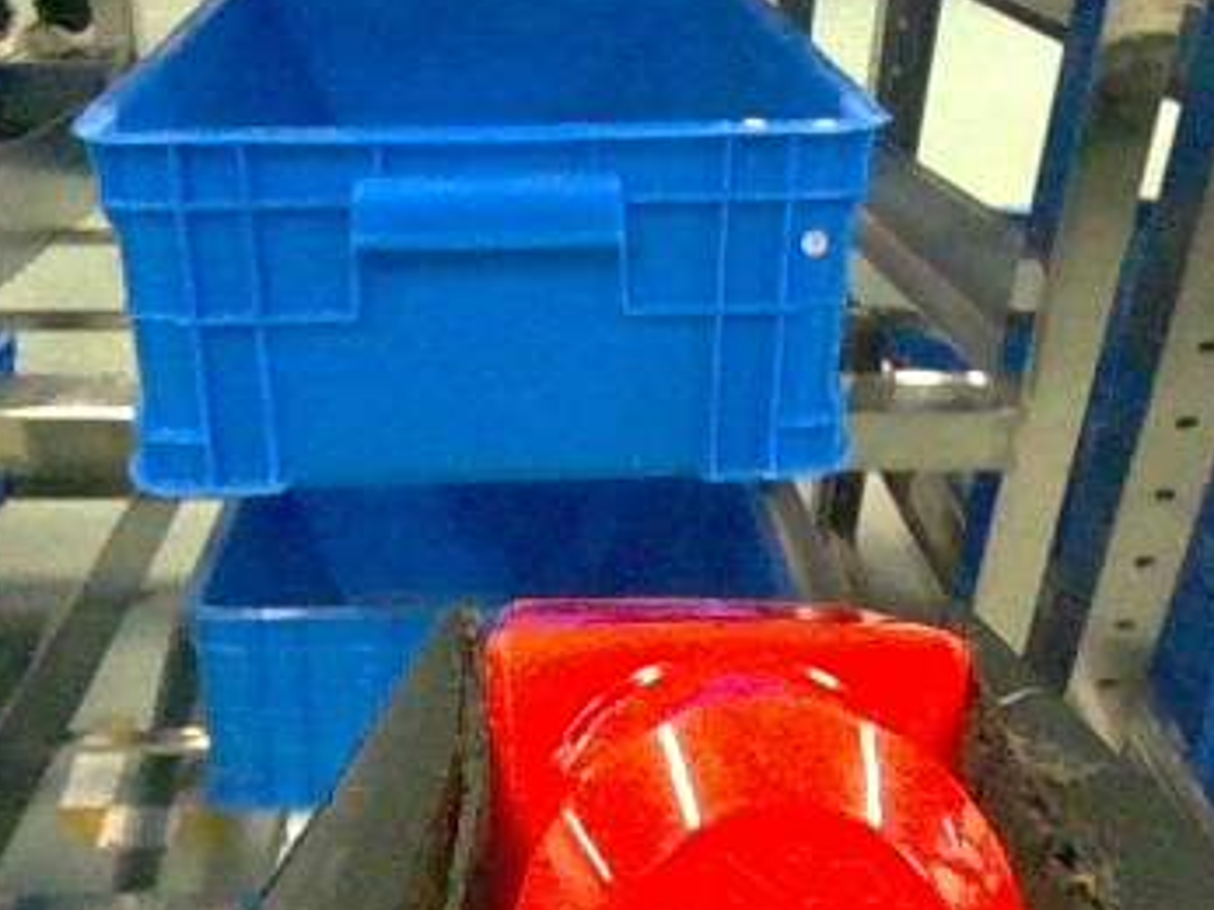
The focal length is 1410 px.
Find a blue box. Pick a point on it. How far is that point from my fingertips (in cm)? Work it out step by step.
Where the fingertips would meet: pixel (704, 667), depth ≈ 10.1 cm
Blue box: pixel (432, 253), depth ≈ 56.5 cm
Forward = object depth - fingertip depth = 56.5 - 10.1 = 46.4 cm
Right of the fingertips ≈ -6.8 cm
Down from the fingertips ≈ -6.1 cm
Straight-line distance = √(forward² + right² + down²) = √(46.4² + (-6.8)² + (-6.1)²) = 47.3 cm
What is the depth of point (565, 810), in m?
0.074
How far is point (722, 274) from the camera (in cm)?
58.0
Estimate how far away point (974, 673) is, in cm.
8.5
